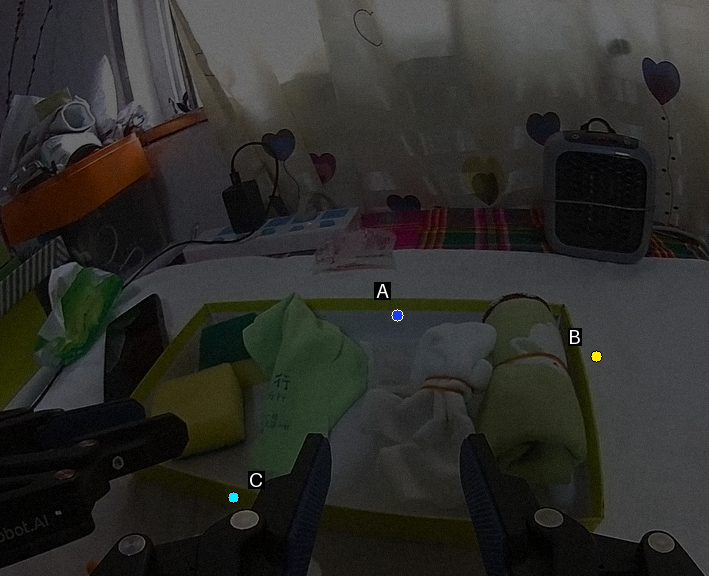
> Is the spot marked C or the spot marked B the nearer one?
the spot marked C
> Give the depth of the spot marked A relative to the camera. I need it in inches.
approx. 10.4 in
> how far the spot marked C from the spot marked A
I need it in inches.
approx. 6.2 in
